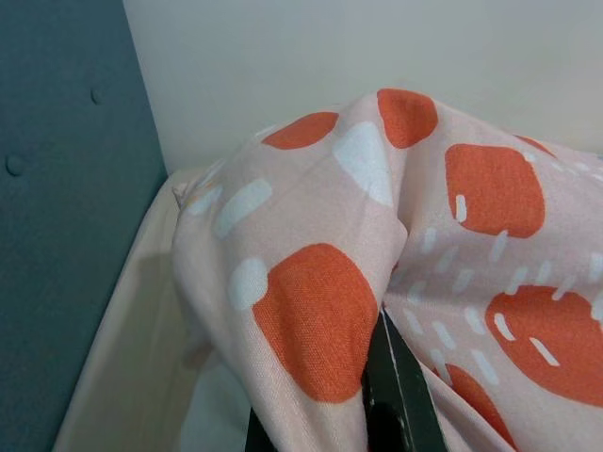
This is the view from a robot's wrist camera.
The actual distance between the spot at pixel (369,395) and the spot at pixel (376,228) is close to 3.4 cm.
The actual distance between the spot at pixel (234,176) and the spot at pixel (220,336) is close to 4.8 cm.
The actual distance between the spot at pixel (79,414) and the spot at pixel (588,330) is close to 36.8 cm.
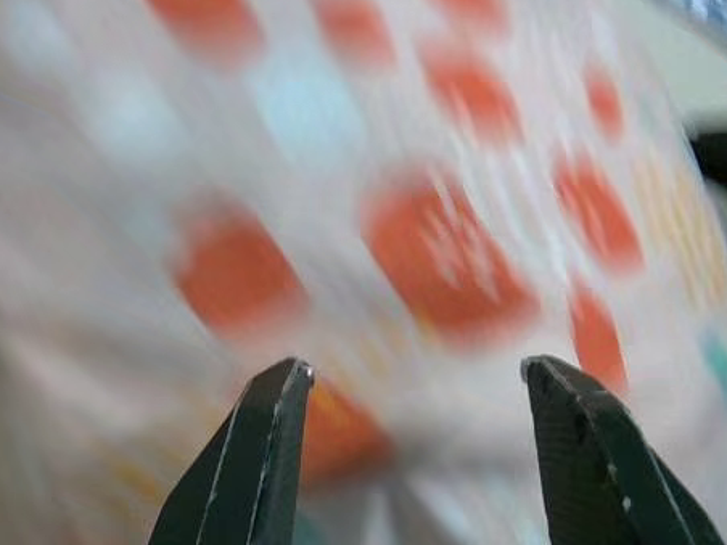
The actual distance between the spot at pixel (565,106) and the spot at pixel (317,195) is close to 8.0 cm.
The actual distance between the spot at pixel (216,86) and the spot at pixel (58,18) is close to 3.4 cm.
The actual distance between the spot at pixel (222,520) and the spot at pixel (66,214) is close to 8.1 cm.
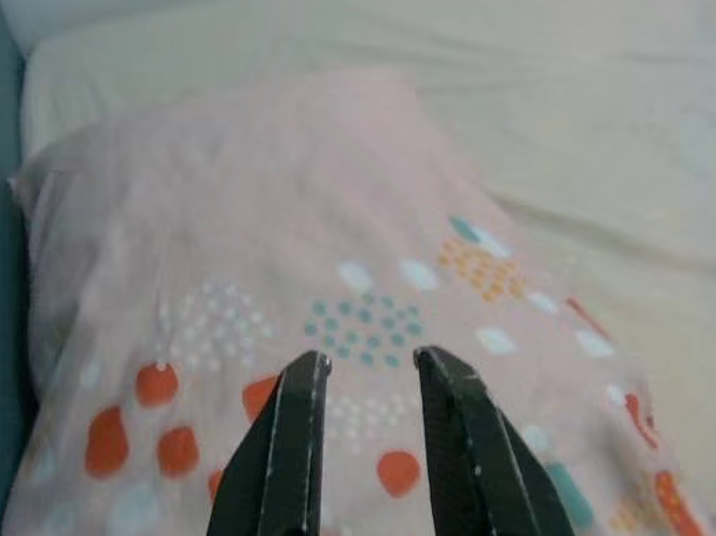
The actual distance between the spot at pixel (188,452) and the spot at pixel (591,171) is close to 50.2 cm.
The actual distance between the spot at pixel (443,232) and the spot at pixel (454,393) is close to 28.3 cm.
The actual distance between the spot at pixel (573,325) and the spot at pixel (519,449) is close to 27.4 cm.
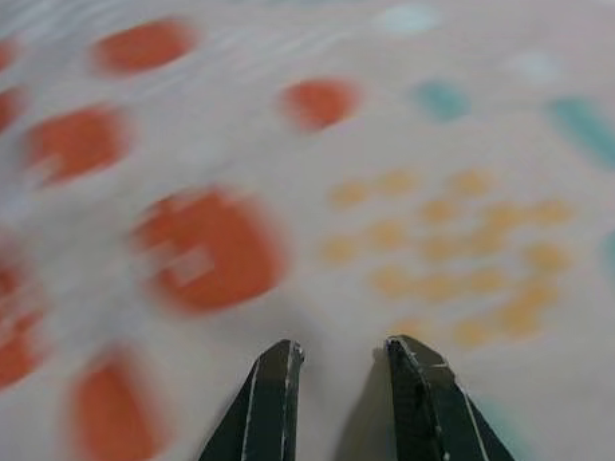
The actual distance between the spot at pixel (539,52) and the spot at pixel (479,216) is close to 7.5 cm.
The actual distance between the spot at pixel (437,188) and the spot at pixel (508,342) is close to 4.1 cm.
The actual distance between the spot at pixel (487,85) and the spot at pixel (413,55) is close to 2.4 cm.
